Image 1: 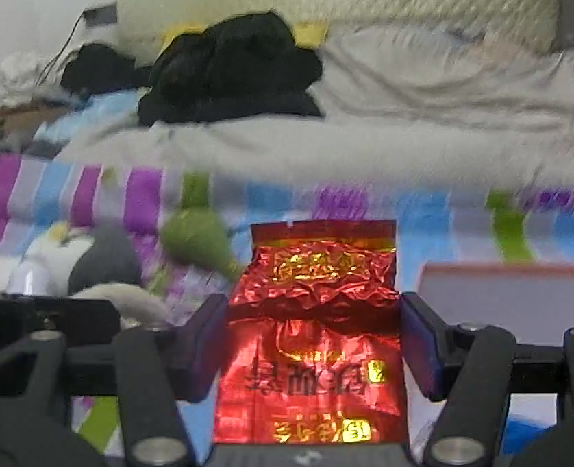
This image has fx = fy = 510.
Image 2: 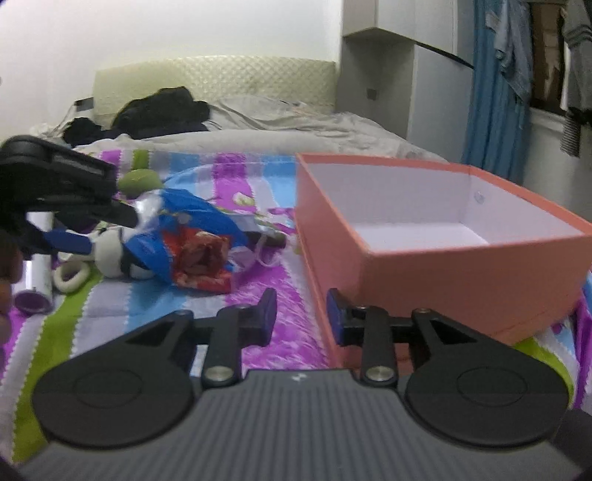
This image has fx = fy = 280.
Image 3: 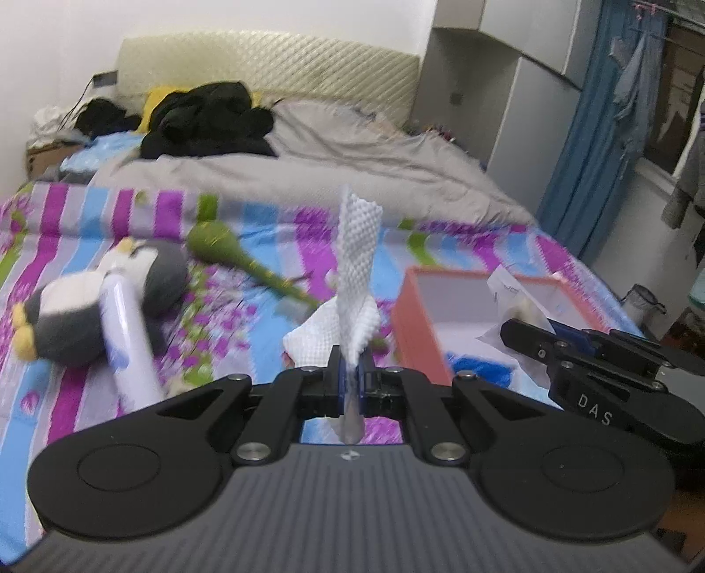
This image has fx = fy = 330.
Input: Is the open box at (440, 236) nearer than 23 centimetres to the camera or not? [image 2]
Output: No
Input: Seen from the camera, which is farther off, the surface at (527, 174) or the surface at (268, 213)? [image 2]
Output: Farther: the surface at (527, 174)
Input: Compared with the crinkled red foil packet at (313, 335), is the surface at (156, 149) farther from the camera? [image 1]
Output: Yes
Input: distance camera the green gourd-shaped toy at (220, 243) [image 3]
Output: Somewhere near 60.2 centimetres.
